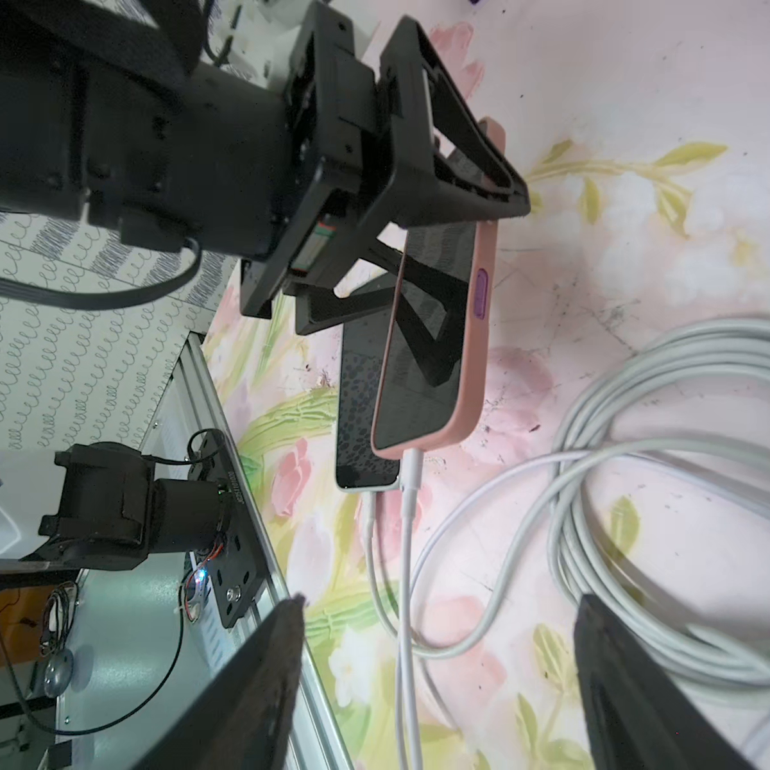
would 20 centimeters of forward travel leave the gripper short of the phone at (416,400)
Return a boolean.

False

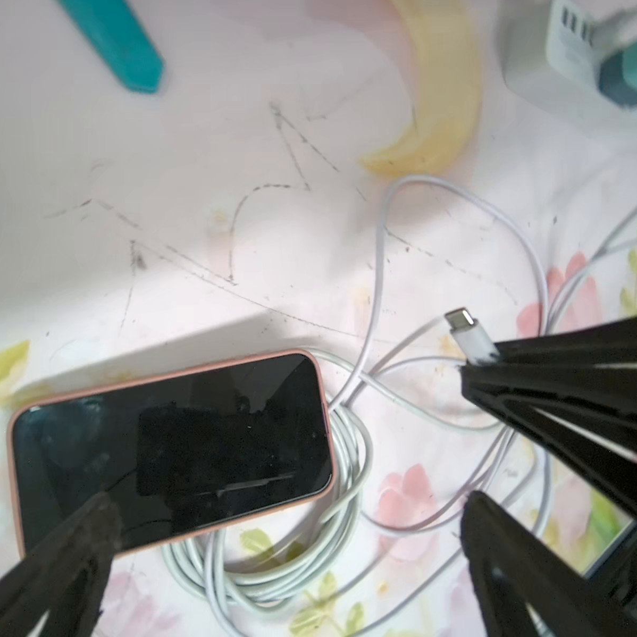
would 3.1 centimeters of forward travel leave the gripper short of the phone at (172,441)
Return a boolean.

True

